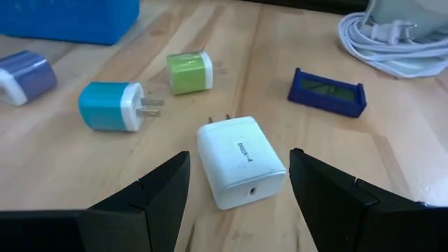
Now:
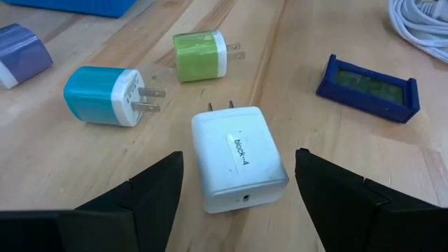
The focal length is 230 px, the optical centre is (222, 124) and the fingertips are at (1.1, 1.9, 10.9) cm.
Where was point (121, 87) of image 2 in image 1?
[128, 96]
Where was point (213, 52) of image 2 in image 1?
[201, 68]
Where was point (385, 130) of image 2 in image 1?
[343, 124]
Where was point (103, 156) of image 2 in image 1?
[112, 157]
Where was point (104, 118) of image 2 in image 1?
[112, 124]
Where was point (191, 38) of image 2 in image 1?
[182, 57]
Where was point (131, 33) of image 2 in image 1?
[126, 57]
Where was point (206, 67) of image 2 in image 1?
[196, 81]
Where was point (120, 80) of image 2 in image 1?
[127, 91]
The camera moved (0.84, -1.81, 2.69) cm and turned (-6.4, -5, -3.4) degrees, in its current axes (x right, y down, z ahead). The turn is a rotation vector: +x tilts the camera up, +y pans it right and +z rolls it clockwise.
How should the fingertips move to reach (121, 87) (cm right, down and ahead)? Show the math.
In image 1: (128, 96)
Lens distortion: small
Without the rotation = (128, 96) rotated by (6.4, 5, 3.4) degrees = (152, 66)
Disparity in x = 152 - 121 = 31 px
Pixels from centre = 152 - 222 = -70 px
Depth = (focal length * move right - pixels from centre * move ahead) / disparity = (230 * 0.84 - (-70) * 2.69) / 31 = (193.2 - (-188.3)) / 31 = 381.5 / 31 = 12.3 cm
Right of the camera = (x - centre x) * depth / focal length = (121 - 222) * 12.3 / 230 = -5.4 cm
Down from the camera = (y - centre y) * depth / focal length = (87 - 124) * 12.3 / 230 = -2.0 cm
From the fingertips = (right, down, depth) - fingertips = (-5.4, -2.0, 12.3) - (1.1, 1.9, 10.9) = (-6.5, -3.9, 1.4) cm
Between the fingers? no
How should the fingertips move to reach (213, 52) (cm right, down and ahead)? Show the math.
In image 1: (201, 68)
Lens distortion: small
Without the rotation = (201, 68) rotated by (6.4, 5, 3.4) degrees = (225, 40)
Disparity in x = 225 - 213 = 12 px
Pixels from centre = 225 - 222 = 3 px
Depth = (focal length * move right - pixels from centre * move ahead) / disparity = (230 * 0.84 - 3 * 2.69) / 12 = (193.2 - 8.07) / 12 = 185.13 / 12 = 15.4 cm
Right of the camera = (x - centre x) * depth / focal length = (213 - 222) * 15.4 / 230 = -0.6 cm
Down from the camera = (y - centre y) * depth / focal length = (52 - 124) * 15.4 / 230 = -4.8 cm
From the fingertips = (right, down, depth) - fingertips = (-0.6, -4.8, 15.4) - (1.1, 1.9, 10.9) = (-1.7, -6.7, 4.5) cm
Between the fingers? no
